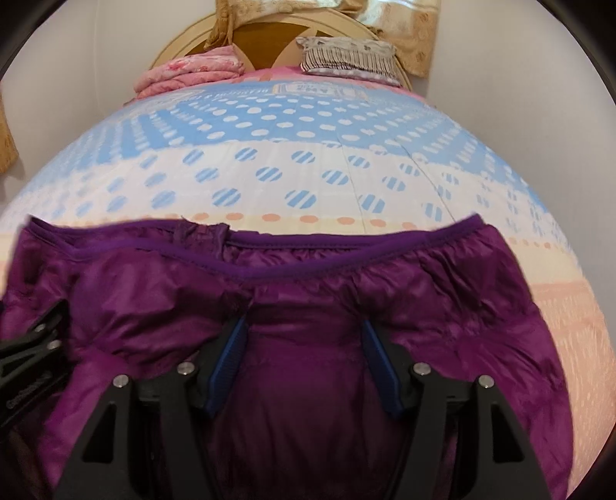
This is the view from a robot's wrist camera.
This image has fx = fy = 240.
<question>Nearer to camera: the dotted bedspread at [308, 166], or pixel [278, 337]?</question>
<answer>pixel [278, 337]</answer>
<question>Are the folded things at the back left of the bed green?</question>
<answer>No, they're pink.</answer>
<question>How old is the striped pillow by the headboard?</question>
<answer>I can't tell its age from a photo.</answer>
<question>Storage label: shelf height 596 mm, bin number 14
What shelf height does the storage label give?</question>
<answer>596 mm</answer>
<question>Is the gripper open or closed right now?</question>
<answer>It looks open.</answer>
